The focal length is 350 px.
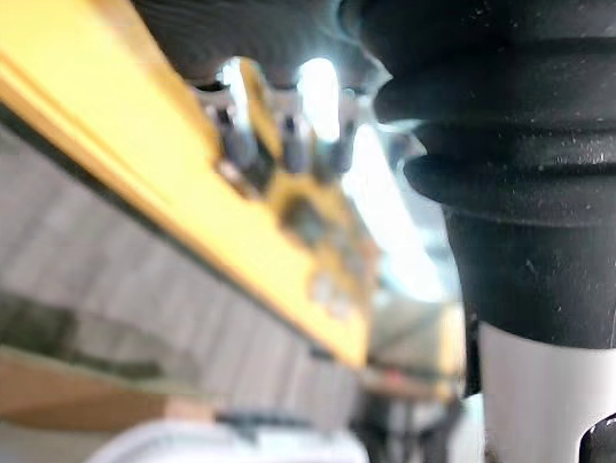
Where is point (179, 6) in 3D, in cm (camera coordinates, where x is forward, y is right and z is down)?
(7.8, -2.8, -5.0)

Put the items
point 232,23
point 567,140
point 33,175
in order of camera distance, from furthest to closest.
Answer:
1. point 33,175
2. point 232,23
3. point 567,140

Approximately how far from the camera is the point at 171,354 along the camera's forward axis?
713 mm

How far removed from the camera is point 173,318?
2.362 feet

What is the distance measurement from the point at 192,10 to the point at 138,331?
0.681m

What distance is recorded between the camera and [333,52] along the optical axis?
0.096 m

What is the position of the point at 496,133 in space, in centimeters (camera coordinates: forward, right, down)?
(5.1, 2.7, -1.4)

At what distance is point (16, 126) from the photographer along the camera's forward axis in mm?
489

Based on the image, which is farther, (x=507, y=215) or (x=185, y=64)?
(x=185, y=64)

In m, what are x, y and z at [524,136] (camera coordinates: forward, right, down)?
(0.048, 0.030, -0.013)

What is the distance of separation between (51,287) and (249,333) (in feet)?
1.663

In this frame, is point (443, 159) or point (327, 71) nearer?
point (443, 159)

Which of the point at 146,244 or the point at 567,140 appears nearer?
the point at 567,140

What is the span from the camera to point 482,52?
0.048 m

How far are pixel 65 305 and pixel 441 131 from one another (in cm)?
63.9

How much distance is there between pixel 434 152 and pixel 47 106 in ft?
1.365

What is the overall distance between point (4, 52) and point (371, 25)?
0.404 m

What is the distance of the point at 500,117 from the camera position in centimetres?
4.8

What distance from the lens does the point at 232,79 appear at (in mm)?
126

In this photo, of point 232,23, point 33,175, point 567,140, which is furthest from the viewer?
point 33,175

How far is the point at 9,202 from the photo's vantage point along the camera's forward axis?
1.581ft

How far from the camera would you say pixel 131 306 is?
2.090 ft
